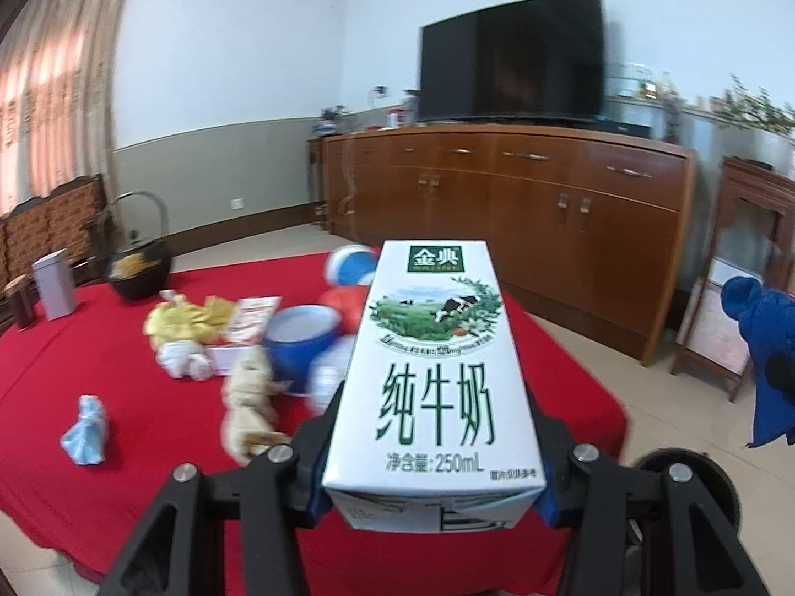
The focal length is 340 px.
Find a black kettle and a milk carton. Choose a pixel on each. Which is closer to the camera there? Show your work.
Black kettle: at (148, 276), depth ≈ 43.3 cm
Milk carton: at (433, 443), depth ≈ 7.9 cm
Depths: 7.9 < 43.3
Closer to the camera: milk carton
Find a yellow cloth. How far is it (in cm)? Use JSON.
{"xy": [182, 321], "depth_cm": 30.4}
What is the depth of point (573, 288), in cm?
119.8
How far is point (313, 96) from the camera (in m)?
2.440
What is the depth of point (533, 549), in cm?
30.0
